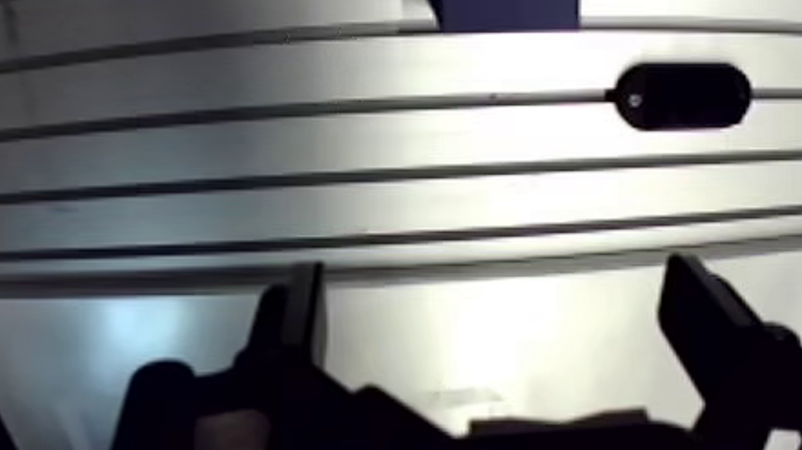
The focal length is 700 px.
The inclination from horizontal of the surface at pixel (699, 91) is 44°.
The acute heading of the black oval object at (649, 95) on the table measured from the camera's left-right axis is 3°.
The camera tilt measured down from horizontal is 60°.
